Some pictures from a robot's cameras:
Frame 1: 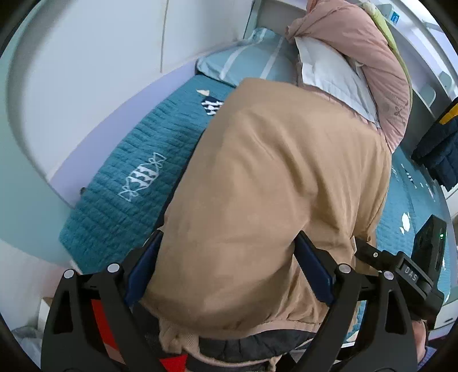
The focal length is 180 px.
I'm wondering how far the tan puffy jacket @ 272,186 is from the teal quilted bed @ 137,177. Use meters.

0.212 meters or so.

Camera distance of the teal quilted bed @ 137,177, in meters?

Approximately 0.237 meters.

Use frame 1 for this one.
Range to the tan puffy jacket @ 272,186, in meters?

Roughly 0.102 meters.

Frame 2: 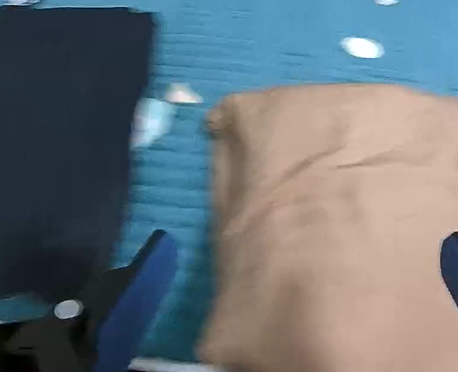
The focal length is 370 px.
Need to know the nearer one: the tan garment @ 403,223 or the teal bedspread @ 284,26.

The tan garment, it seems.

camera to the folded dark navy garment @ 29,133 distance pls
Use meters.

0.255 meters.

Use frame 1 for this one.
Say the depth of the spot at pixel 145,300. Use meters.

About 0.074 meters.

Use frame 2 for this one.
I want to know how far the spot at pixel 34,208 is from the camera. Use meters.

The camera is 0.235 meters from the spot at pixel 34,208.

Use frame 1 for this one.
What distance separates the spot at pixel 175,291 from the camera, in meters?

Approximately 0.073 meters.

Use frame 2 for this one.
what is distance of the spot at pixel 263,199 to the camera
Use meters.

Looks like 0.237 meters.

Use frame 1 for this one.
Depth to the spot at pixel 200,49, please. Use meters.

It's roughly 0.408 meters from the lens.

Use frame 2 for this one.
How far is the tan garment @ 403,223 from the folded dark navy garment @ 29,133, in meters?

About 0.279 meters.

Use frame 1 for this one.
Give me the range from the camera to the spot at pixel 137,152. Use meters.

Close to 0.256 meters.

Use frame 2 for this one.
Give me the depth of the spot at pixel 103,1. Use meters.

Roughly 0.433 meters from the viewpoint.

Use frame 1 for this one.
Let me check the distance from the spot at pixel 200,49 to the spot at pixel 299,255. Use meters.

It's about 0.564 meters.

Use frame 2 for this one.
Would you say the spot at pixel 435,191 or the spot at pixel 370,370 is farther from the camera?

The spot at pixel 435,191 is farther.

